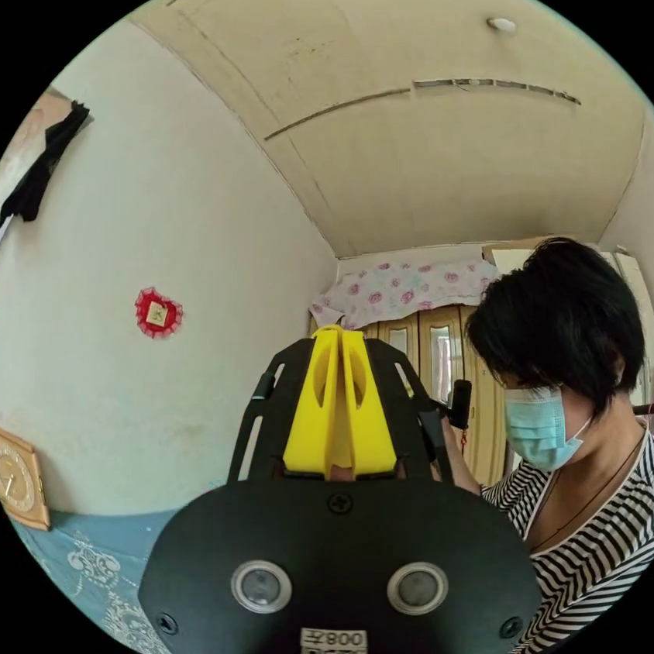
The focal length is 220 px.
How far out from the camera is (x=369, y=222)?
2.57 m

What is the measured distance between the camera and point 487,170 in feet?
4.93

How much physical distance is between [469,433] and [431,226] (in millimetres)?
2427

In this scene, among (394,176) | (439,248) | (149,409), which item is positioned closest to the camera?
(149,409)

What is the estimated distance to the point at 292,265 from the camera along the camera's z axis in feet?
7.62

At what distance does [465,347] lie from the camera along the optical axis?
1856mm

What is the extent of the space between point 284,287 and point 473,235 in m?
2.55

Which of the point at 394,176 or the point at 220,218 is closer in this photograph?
the point at 220,218

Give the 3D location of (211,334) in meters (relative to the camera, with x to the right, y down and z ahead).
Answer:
(-0.824, 0.045, 1.449)

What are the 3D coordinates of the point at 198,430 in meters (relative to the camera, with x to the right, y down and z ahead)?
(-0.904, 0.701, 1.271)

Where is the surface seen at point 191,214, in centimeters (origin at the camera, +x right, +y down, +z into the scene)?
(-94.4, -78.6, 124.7)

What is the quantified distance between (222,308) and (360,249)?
223.1cm

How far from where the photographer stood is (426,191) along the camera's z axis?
1984 mm

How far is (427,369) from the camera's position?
199.3cm

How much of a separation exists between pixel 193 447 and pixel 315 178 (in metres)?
2.66

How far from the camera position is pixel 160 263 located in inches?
42.95

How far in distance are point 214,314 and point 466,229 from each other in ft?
9.87

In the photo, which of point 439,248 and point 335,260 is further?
point 335,260

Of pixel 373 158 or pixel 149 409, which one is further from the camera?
pixel 373 158

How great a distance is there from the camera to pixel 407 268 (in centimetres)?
227.5

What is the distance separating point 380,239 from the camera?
2834 millimetres

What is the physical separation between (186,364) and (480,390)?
239.6 centimetres

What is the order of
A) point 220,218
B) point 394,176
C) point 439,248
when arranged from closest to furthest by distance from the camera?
point 220,218 < point 394,176 < point 439,248
